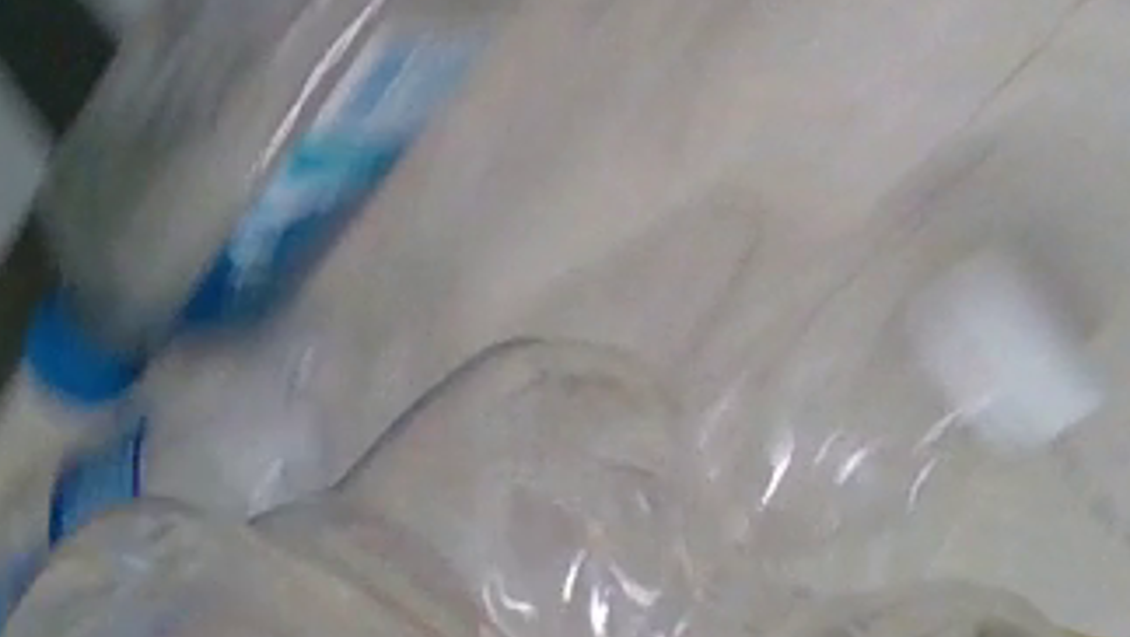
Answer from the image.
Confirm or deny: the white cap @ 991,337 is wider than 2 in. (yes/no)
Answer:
No
